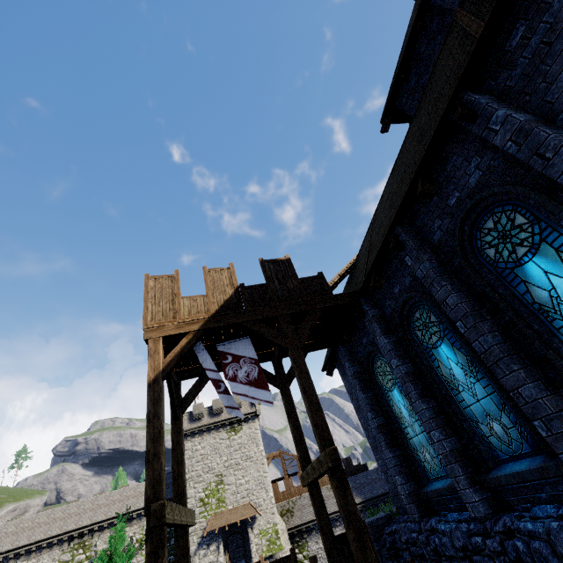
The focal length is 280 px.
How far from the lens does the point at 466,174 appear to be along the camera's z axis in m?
5.59

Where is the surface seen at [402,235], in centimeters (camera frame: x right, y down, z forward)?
(302, -115, 704)

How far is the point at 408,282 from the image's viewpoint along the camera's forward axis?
303 inches

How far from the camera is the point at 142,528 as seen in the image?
3244 cm

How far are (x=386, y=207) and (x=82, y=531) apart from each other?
4580 cm

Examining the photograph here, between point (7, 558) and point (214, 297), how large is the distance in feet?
146

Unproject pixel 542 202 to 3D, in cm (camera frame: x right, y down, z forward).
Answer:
(402, -121, 434)

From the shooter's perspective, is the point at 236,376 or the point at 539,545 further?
the point at 236,376

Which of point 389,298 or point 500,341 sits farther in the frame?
point 389,298

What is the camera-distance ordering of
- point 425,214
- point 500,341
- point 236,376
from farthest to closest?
1. point 236,376
2. point 425,214
3. point 500,341

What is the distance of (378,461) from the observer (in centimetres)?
1075

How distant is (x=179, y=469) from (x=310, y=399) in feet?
15.6

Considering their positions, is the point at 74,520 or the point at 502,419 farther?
the point at 74,520

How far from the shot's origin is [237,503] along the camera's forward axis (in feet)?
106

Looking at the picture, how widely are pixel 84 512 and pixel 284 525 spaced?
913 inches

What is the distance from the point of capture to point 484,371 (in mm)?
5848

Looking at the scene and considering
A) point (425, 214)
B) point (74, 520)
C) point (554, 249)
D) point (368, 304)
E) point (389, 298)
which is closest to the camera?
point (554, 249)

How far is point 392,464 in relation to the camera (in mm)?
9000

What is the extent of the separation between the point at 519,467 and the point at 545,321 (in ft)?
9.53

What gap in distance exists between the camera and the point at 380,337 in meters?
8.62

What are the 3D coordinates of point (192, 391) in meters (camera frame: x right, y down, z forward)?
(-3.17, 3.92, 9.98)

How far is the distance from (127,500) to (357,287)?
40792 millimetres

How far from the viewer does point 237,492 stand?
3303 cm
